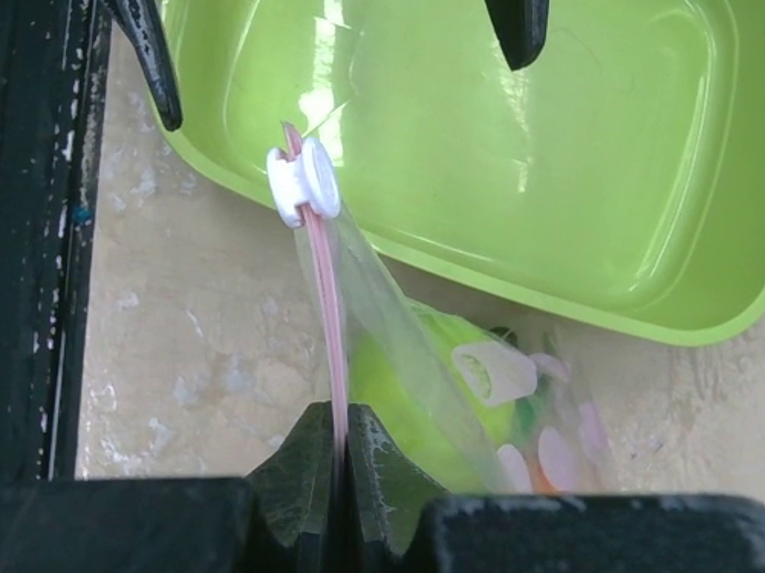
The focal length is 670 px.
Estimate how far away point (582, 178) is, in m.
0.426
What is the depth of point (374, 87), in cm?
41.7
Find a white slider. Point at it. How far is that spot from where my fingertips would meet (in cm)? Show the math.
Where the fingertips would meet: pixel (342, 413), depth ~ 14.6 cm
White slider: pixel (302, 179), depth ~ 12.2 cm
Ahead = object depth - fingertip depth = 12.2 - 14.6 = -2.4 cm
Right of the fingertips ~ -0.7 cm
Down from the fingertips ~ -4.9 cm
Total distance = sqrt(ahead**2 + right**2 + down**2) = sqrt((-2.4)**2 + (-0.7)**2 + (-4.9)**2) = 5.5 cm
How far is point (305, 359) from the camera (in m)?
0.394
